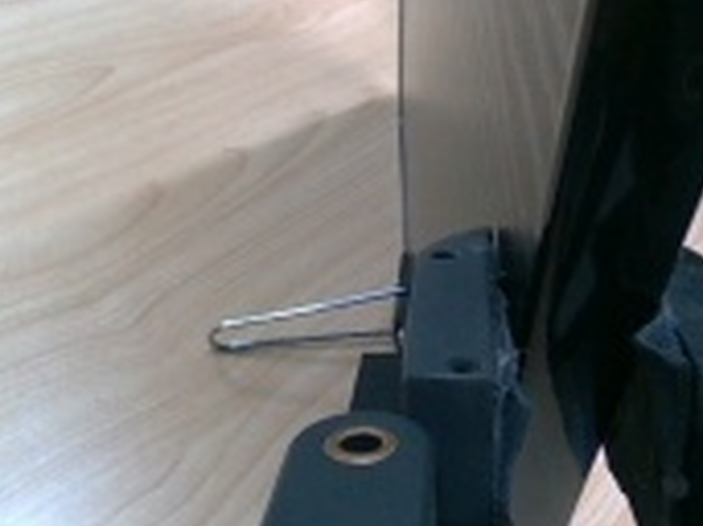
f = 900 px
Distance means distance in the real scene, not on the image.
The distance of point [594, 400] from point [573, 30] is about 4.0 centimeters.
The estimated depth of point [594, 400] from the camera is 9.3 centimeters.
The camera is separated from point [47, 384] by 29.6 centimeters.
